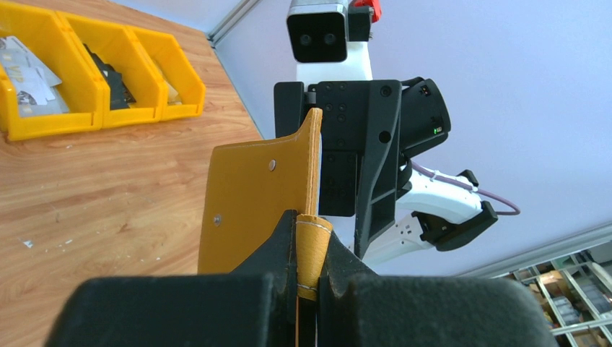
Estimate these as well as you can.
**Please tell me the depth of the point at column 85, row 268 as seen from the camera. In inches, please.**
16.2 inches

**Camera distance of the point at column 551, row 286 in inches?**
178.2 inches

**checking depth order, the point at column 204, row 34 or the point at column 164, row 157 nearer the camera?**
The point at column 164, row 157

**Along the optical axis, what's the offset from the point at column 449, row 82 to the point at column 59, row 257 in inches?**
-15.8 inches

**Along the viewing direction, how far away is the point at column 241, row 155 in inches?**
7.3 inches

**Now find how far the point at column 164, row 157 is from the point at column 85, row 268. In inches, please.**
9.9 inches

